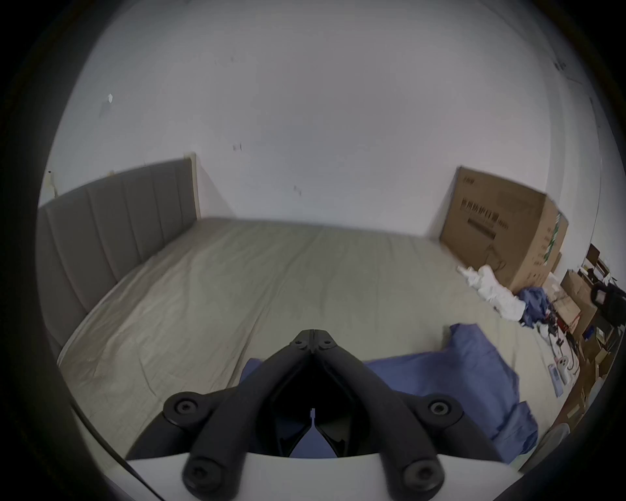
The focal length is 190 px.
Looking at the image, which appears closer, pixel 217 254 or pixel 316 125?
pixel 217 254

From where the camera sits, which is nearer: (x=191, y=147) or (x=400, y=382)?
(x=400, y=382)

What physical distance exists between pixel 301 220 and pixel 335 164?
0.351 metres

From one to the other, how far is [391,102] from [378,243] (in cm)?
73.6

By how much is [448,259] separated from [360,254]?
502 millimetres

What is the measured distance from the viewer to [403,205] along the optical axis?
944mm

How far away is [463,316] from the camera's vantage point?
433mm

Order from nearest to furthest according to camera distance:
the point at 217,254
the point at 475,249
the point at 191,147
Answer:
the point at 217,254
the point at 475,249
the point at 191,147

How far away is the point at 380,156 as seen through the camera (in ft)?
2.704

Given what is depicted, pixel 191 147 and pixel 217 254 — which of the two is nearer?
pixel 217 254

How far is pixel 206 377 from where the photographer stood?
251mm

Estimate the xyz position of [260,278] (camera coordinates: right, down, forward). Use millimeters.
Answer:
(-157, 81, 528)

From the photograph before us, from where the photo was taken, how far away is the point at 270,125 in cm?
75.6

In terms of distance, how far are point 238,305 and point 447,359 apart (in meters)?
0.528

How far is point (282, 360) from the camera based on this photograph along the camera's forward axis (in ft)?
0.240

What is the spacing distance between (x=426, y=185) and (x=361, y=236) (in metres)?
0.506

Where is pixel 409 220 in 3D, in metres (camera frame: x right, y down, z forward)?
(0.566, -0.181, 0.983)

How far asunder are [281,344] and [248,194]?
812 millimetres

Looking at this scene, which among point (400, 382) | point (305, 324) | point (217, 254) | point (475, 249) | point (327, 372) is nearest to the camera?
point (327, 372)

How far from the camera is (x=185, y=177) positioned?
0.752 meters

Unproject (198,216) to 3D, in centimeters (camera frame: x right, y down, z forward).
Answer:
(-67.8, -20.7, 94.3)

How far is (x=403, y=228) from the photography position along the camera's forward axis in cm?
100.7

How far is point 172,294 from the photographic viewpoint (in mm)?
411
